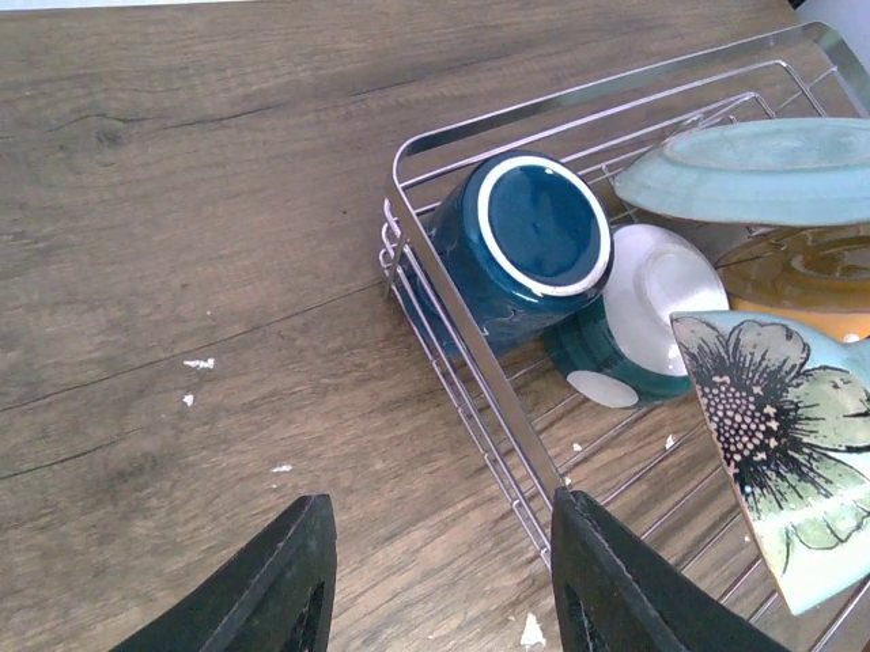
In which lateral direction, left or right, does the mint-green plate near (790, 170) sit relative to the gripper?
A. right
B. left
A

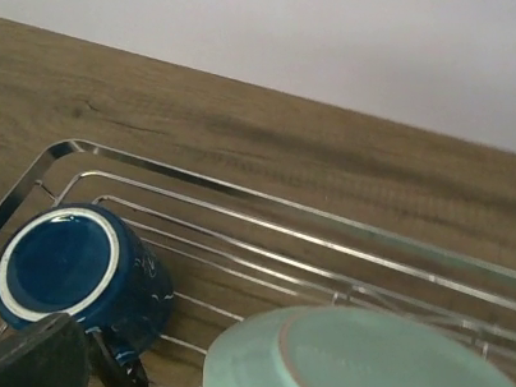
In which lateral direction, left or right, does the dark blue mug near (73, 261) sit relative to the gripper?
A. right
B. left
B

